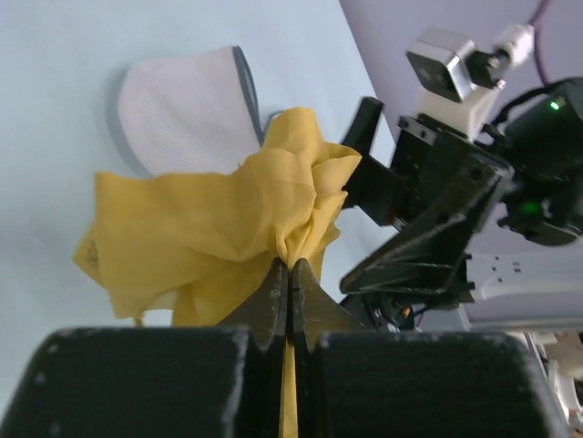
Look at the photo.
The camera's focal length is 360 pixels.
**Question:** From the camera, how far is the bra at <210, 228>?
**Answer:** 15.7 cm

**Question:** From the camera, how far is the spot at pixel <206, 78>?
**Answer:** 36.5 cm

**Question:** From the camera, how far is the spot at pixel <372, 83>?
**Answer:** 85.5 cm

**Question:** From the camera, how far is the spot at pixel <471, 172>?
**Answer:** 22.0 cm

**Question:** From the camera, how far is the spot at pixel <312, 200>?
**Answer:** 14.6 cm

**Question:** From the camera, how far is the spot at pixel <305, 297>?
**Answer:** 9.7 cm

